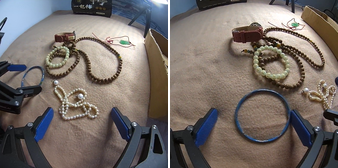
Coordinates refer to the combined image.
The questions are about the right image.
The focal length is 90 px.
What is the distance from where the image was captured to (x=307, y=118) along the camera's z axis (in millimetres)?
103

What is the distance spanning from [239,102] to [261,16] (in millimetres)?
247

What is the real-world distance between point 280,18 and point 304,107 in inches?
10.14

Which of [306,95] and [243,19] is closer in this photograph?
[306,95]

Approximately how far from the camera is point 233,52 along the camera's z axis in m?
0.140

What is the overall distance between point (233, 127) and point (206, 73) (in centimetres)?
8.8

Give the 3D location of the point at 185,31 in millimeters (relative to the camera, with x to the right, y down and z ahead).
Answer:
(-210, -164, 177)

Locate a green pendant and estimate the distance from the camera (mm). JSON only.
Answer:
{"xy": [295, 24], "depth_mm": 202}

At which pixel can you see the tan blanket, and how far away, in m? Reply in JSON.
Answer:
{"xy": [187, 74], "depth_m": 0.120}

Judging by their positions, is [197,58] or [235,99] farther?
[197,58]

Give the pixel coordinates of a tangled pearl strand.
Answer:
(324,93)

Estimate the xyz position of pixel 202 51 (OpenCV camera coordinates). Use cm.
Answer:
(-9.6, -6.0, 13.9)

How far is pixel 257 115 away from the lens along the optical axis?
0.340 feet

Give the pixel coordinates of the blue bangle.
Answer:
[262, 115]

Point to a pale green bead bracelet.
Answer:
(271, 62)

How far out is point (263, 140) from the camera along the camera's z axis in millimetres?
92

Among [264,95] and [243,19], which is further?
[243,19]

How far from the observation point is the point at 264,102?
0.110m

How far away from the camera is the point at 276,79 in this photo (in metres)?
0.123

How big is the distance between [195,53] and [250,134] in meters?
0.167

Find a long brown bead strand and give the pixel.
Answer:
(299, 51)

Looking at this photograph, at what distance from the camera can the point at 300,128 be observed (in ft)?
0.248

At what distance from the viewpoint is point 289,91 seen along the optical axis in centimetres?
11.7
